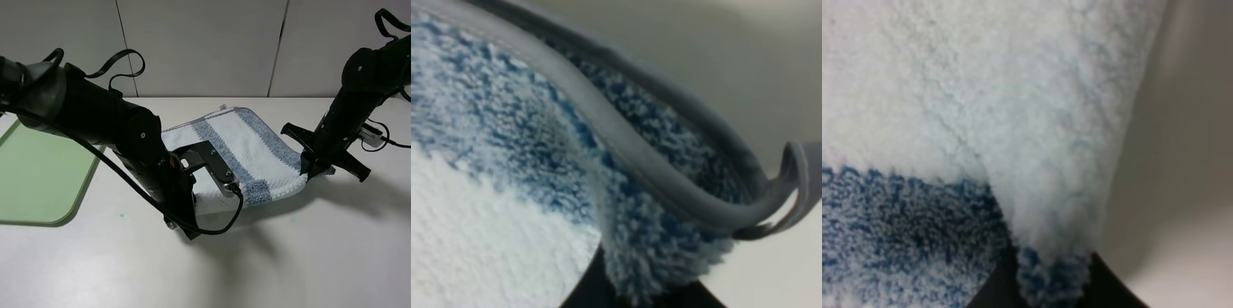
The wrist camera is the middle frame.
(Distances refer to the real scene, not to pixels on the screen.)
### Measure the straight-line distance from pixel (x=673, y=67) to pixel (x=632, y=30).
1.7cm

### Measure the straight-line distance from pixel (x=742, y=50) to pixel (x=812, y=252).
8.9cm

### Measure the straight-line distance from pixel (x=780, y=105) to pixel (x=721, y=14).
3.6cm

